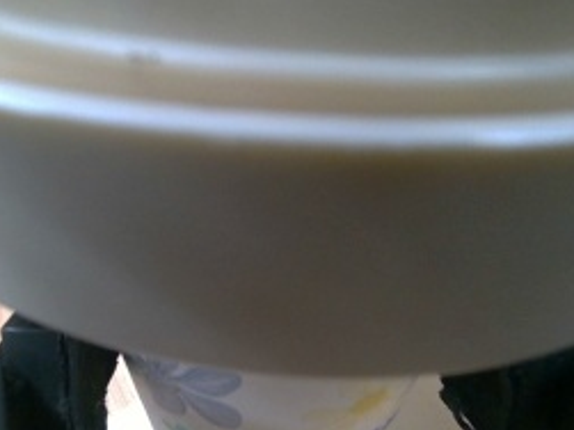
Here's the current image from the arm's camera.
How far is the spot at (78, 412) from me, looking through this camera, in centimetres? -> Its depth is about 6.4 cm.
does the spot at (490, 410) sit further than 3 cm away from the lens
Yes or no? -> Yes
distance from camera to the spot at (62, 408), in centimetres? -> Looks like 6.3 cm.
